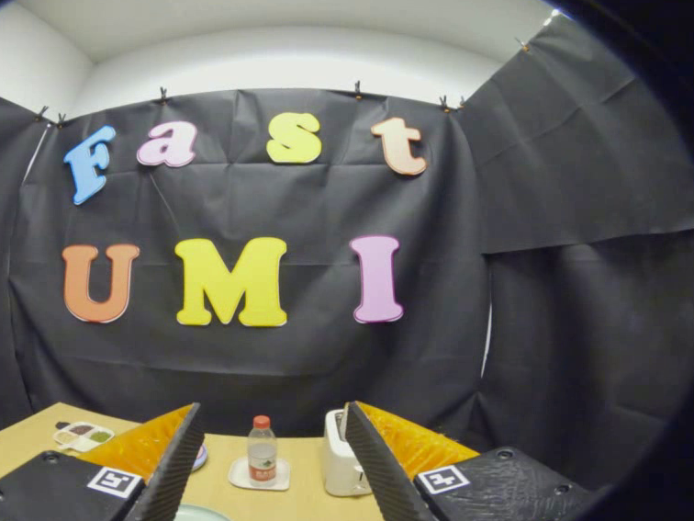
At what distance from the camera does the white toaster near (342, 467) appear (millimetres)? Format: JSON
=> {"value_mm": 392}
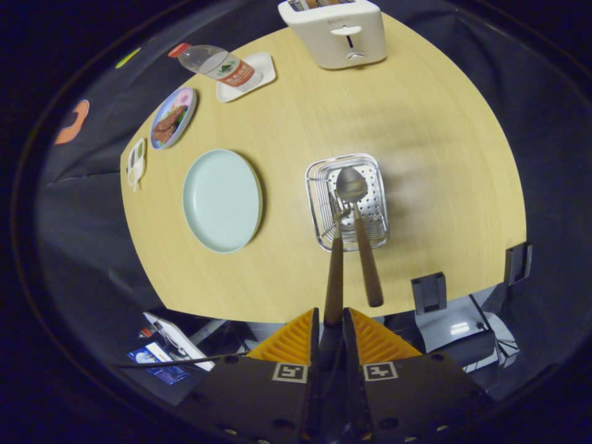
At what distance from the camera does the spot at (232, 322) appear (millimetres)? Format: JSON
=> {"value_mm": 1355}
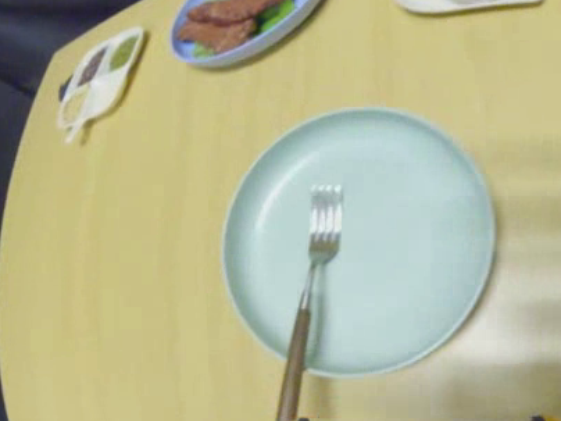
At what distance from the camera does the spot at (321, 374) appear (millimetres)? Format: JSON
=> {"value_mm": 274}
